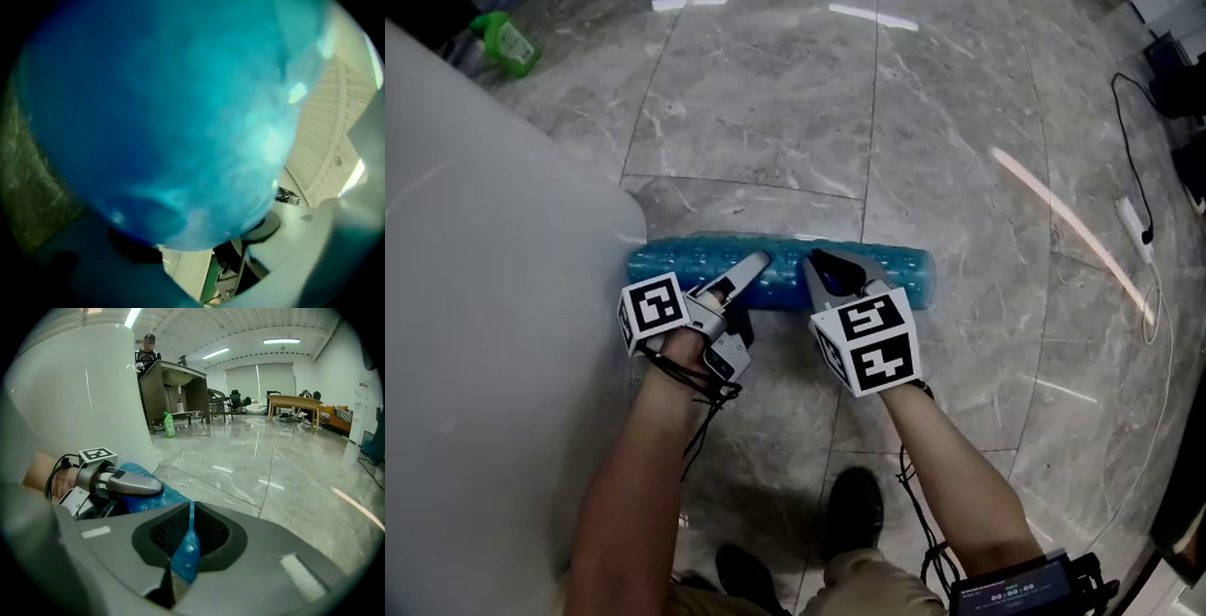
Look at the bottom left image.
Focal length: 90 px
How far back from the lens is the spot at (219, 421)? ~142.4 cm
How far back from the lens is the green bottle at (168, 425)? ~76.3 cm
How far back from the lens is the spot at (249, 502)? ~17.1 cm
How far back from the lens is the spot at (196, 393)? ~125.2 cm
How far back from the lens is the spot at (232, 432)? ~72.6 cm
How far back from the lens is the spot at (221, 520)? ~6.5 cm
